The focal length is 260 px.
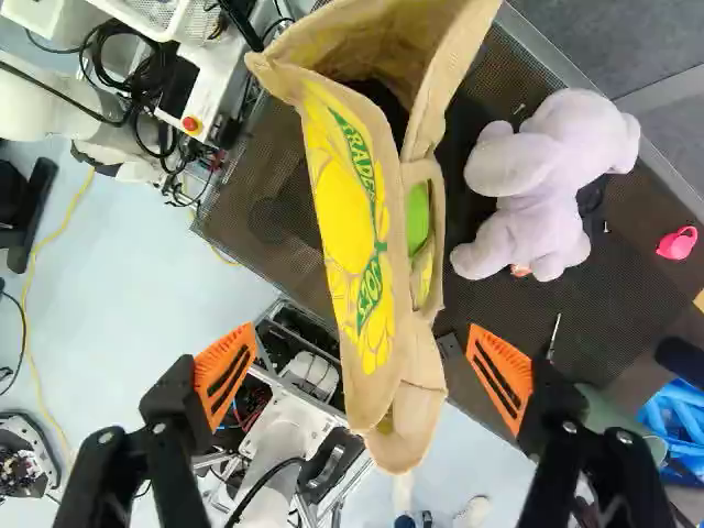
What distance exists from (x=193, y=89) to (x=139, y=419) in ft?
5.54

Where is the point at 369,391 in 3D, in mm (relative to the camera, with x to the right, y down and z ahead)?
(9, 138, 315)

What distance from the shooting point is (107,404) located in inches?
55.34

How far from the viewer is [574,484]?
0.281 ft

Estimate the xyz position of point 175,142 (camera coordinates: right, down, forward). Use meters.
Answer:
(-0.468, -0.335, 0.659)

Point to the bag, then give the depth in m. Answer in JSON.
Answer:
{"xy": [352, 231], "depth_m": 0.386}

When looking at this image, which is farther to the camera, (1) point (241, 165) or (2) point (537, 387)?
(1) point (241, 165)

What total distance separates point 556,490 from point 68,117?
2.626ft

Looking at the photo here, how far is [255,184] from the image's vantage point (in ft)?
1.68

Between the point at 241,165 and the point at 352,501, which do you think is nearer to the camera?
the point at 241,165

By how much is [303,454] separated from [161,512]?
0.74 meters

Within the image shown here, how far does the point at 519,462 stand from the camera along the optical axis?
4.679ft

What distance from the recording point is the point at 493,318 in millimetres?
566

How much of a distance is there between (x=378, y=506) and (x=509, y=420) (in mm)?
1930

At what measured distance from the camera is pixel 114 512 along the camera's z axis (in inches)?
3.43

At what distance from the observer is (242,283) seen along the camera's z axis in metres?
1.23

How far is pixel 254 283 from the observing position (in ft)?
4.04
